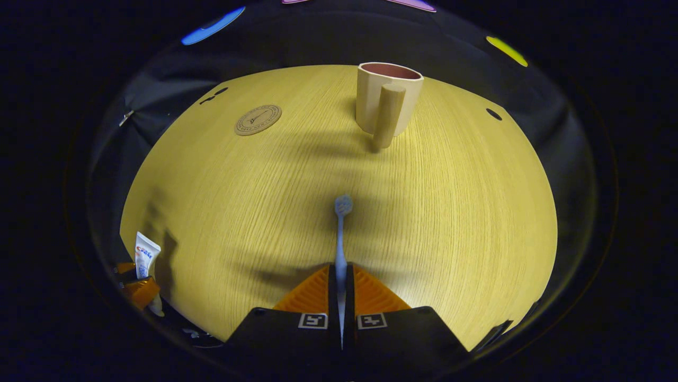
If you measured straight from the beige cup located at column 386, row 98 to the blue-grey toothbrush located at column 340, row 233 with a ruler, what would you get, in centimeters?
about 14.7 centimeters

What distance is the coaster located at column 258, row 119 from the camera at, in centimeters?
about 25.6 centimeters

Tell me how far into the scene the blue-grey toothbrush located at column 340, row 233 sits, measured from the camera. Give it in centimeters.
about 15.8 centimeters

